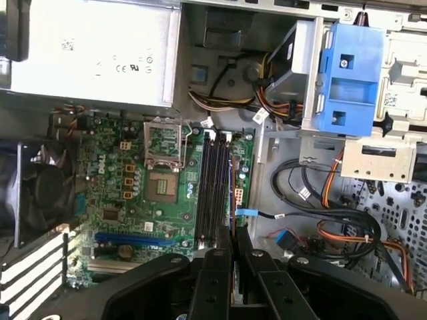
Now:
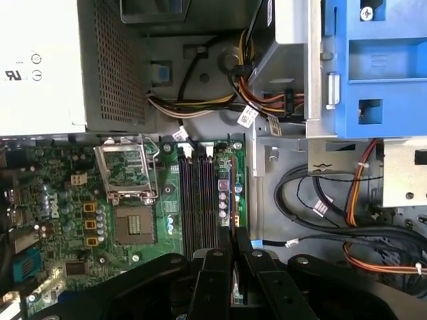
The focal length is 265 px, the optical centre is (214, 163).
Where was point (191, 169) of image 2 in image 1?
[212, 149]
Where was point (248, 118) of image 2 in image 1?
[261, 117]
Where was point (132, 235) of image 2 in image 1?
[158, 195]
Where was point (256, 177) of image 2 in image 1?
[259, 163]
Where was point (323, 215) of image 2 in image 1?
[305, 199]
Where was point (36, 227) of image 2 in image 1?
[87, 177]
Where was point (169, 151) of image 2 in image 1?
[197, 133]
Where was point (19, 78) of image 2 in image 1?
[137, 69]
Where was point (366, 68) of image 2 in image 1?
[340, 93]
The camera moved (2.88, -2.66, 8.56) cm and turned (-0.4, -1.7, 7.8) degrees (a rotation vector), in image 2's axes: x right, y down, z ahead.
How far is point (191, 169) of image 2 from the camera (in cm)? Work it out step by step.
Same point in image 1: (212, 149)
Lens distortion: small
Without the rotation = (212, 149) rotated by (0.4, 1.7, -7.8) degrees = (218, 147)
Parallax in x = 218 − 191 = 27 px
Pixels from centre = 218 − 214 = 4 px
Depth = (focal length × move right − pixels from centre × move ahead) ÷ parallax = (265 × 2.88 − 4 × 8.56) ÷ 27 = (763.2 − 34.24) ÷ 27 = 728.96 ÷ 27 = 27.0 cm
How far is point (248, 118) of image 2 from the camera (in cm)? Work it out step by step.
Same point in image 1: (261, 117)
Lens distortion: small
Without the rotation = (261, 117) rotated by (0.4, 1.7, -7.8) degrees = (262, 108)
Parallax in x = 262 − 248 = 14 px
Pixels from centre = 262 − 214 = 48 px
Depth = (focal length × move right − pixels from centre × move ahead) ÷ parallax = (265 × 2.88 − 48 × 8.56) ÷ 14 = (763.2 − 410.88) ÷ 14 = 352.32 ÷ 14 = 25.2 cm
